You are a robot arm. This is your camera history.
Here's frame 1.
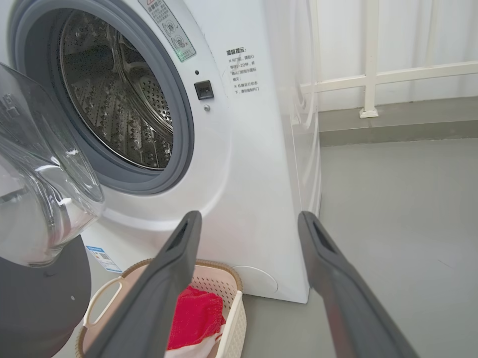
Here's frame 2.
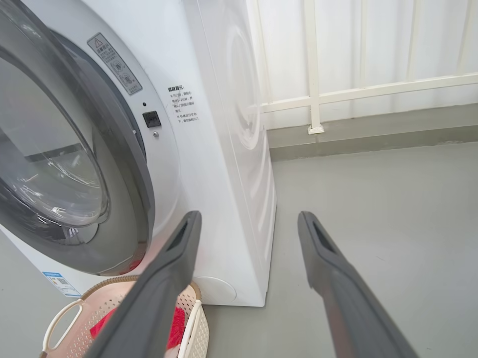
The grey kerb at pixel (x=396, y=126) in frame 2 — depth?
about 105.3 cm
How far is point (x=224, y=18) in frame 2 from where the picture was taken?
about 38.9 cm
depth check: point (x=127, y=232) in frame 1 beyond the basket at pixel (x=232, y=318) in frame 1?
yes
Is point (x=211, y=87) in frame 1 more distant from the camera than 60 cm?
no
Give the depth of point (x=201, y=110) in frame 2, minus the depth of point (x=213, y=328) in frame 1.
-11.2 cm
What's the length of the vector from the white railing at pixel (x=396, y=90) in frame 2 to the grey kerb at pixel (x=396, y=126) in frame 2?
about 16.7 cm
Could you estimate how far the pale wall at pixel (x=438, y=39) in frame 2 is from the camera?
about 96.8 cm
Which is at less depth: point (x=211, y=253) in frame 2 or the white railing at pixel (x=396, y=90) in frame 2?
point (x=211, y=253) in frame 2
